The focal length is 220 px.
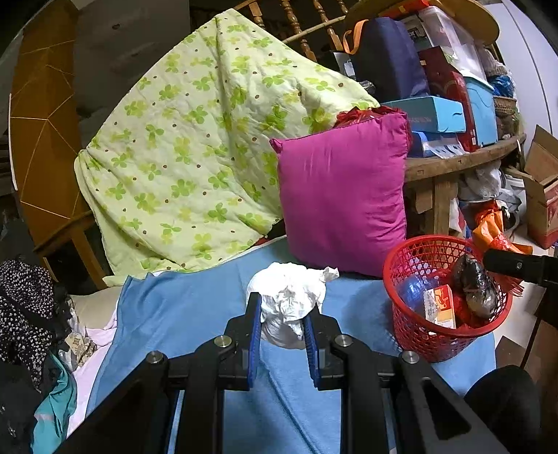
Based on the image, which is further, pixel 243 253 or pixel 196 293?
pixel 243 253

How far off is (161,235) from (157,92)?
0.768m

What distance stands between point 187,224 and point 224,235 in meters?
0.195

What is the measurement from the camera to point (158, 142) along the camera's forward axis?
3.171ft

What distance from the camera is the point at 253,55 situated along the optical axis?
83.0cm

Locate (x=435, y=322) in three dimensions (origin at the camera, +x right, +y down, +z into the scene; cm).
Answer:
(24.1, 14.1, 25.9)

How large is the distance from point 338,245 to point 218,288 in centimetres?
40.7

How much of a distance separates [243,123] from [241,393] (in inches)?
35.36

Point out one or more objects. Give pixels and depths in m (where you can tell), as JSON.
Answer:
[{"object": "red mesh basket", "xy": [417, 330]}, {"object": "blue sheet", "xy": [191, 318], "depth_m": 0.564}, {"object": "magenta pillow", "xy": [342, 195], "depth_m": 0.460}, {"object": "crumpled white paper wad", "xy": [288, 297], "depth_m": 0.120}]

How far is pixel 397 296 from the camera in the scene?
0.265m

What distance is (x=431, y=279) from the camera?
1.143 feet

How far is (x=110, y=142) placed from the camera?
0.892m

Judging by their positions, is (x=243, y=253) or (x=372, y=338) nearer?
(x=372, y=338)

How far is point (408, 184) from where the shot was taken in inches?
19.51

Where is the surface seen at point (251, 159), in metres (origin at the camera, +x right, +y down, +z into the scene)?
(-0.116, -0.289, 0.922)

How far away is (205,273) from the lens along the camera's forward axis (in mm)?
805

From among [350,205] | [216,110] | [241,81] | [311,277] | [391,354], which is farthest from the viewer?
[216,110]

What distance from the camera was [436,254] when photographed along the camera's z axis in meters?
0.368
